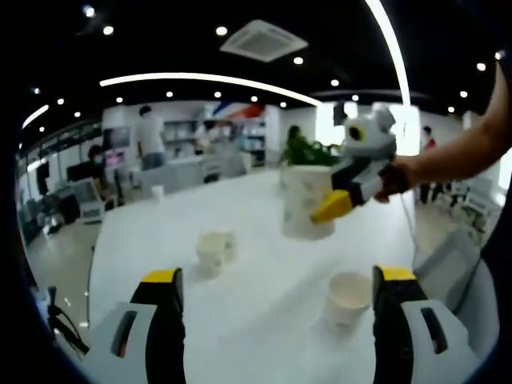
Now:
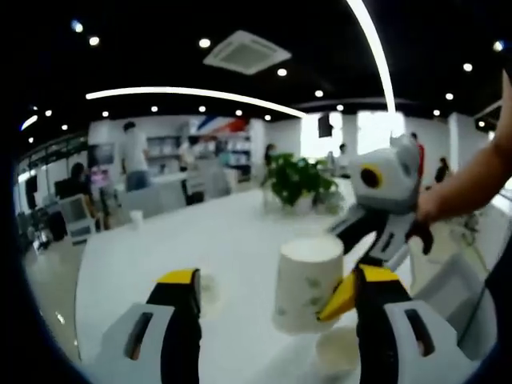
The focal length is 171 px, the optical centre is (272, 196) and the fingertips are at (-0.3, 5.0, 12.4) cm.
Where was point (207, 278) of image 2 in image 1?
[228, 236]
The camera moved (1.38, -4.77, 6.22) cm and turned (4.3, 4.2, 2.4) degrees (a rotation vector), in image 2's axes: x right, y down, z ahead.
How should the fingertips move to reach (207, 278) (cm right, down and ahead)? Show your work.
Match in image 1: (228, 236)
Lens distortion: too large to triangulate
Depth ≈ 31.4 cm
Right of the camera ≈ -13.8 cm
Down from the camera ≈ 17.3 cm
Offset = (right, down, depth) - fingertips = (-13.8, 17.3, 31.4) - (-0.3, 5.0, 12.4) = (-13.5, 12.3, 19.0) cm
Between the fingers? no
